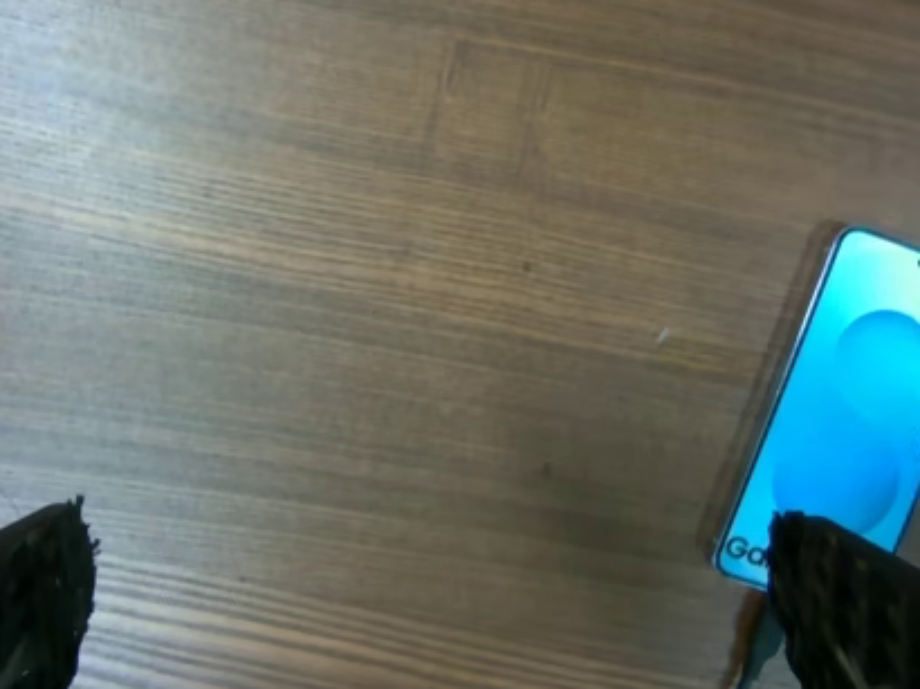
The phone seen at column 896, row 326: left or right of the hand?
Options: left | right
right
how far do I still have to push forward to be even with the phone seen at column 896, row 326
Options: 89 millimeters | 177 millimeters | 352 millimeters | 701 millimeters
177 millimeters
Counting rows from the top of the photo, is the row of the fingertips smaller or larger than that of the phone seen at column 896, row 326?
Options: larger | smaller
larger
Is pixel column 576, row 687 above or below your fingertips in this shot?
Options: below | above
below
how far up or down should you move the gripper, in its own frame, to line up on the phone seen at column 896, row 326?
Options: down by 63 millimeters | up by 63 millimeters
down by 63 millimeters
